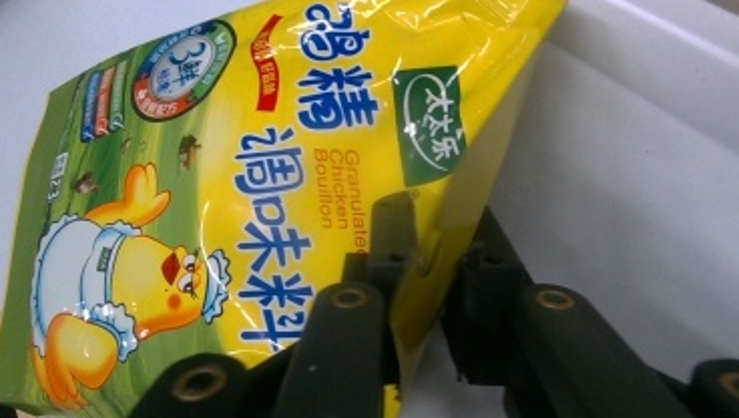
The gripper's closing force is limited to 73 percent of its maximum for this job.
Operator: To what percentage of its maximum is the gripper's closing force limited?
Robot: 73 percent
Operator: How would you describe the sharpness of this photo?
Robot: Somewhat soft and slightly blurry
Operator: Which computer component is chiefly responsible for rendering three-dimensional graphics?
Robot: The graphics processing unit
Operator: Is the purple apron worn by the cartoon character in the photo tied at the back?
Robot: The cartoon character's apron is white, not purple.
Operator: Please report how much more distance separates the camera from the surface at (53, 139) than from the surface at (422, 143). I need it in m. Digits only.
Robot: 0.042
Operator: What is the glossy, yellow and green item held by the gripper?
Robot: It is a packet of granulated chicken bouillon seasoning.
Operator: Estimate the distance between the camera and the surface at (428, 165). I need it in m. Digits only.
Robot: 0.101
